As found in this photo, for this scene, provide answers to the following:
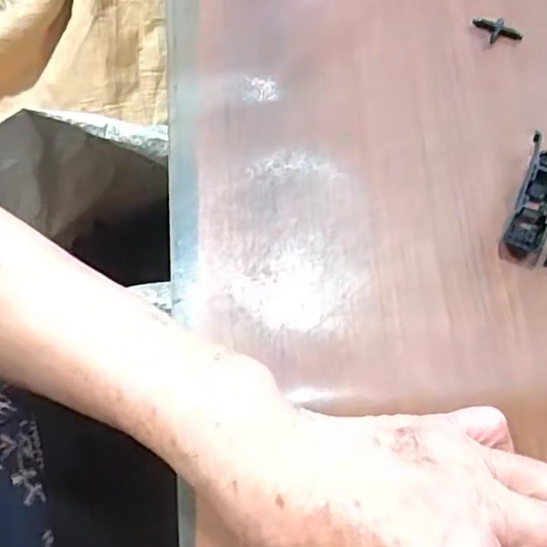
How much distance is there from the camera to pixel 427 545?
184 mm

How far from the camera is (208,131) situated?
1.046 ft

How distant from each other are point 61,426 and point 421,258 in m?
0.271

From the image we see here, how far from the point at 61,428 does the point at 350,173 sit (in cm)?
26.3

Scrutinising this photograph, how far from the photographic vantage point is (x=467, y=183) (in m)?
0.307

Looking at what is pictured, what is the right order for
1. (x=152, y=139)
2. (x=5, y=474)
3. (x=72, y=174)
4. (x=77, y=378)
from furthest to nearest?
(x=72, y=174) > (x=152, y=139) > (x=5, y=474) > (x=77, y=378)

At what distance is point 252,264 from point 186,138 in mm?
83

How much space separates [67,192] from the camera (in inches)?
20.59

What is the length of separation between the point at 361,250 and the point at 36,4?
0.531m

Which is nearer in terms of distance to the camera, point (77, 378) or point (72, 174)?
point (77, 378)

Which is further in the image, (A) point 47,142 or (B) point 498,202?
(A) point 47,142

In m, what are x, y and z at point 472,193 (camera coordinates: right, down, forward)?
(0.105, -0.042, 0.305)

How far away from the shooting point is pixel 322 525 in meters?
0.190

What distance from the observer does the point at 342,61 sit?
33.4 cm

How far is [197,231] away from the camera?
30.1 centimetres

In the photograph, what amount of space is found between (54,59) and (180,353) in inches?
21.23

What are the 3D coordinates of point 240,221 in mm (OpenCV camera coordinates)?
(-18, -28, 304)

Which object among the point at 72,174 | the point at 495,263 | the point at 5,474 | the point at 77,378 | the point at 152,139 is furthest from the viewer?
the point at 72,174

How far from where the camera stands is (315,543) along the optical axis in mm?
190

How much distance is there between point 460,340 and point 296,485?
0.120 m

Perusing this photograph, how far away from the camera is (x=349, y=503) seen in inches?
7.59

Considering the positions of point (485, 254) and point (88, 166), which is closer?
point (485, 254)

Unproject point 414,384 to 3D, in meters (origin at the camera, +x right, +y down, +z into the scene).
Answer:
(0.066, 0.052, 0.268)
